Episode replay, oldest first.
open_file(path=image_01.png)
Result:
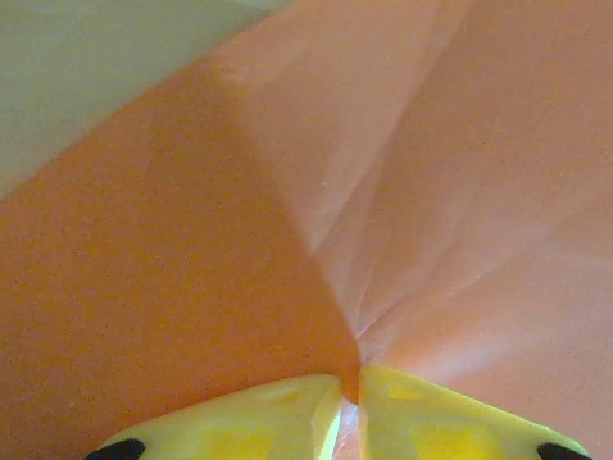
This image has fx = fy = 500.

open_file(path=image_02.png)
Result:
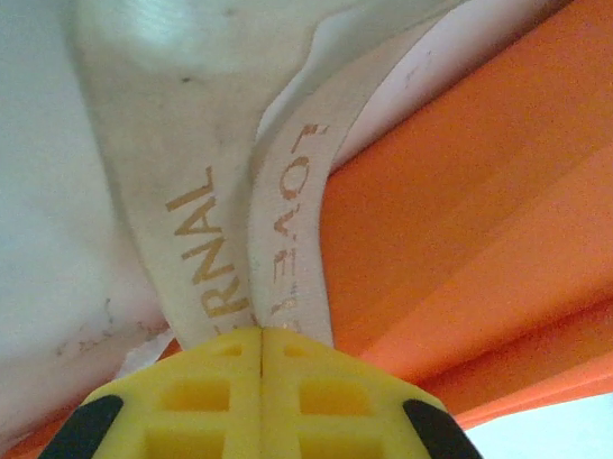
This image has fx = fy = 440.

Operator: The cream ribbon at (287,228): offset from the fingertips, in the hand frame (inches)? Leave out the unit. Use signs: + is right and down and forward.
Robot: [0.2, -1.1, 0.3]
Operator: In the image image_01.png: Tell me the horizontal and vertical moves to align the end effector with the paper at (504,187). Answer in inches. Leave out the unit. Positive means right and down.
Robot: [1.1, -1.5]
